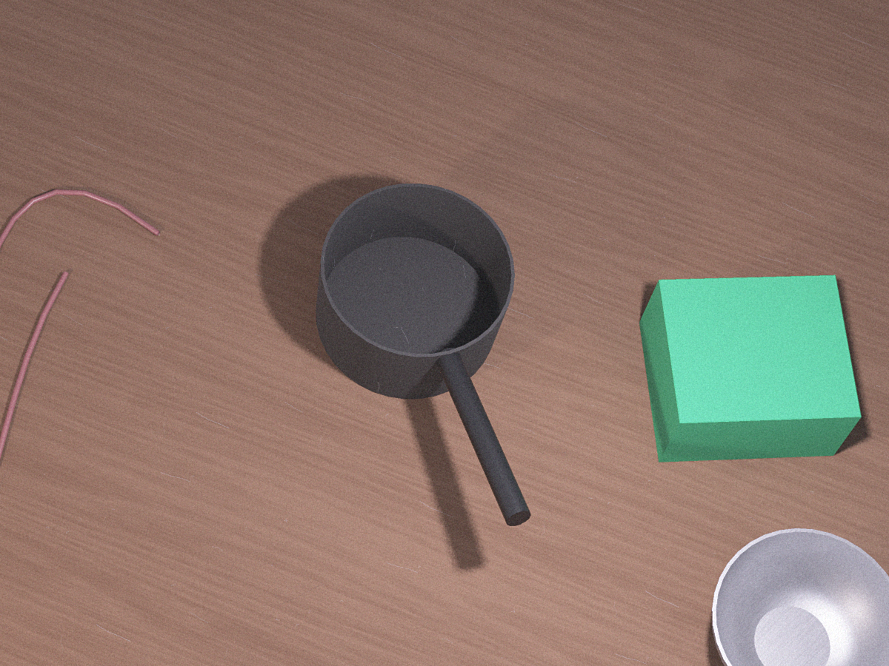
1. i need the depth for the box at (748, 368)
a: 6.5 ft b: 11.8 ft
a
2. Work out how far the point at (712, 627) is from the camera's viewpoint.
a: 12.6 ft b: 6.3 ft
b
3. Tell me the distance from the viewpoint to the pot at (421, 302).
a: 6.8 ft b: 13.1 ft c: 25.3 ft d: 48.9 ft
a
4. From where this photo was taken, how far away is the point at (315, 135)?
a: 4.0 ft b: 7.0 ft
b
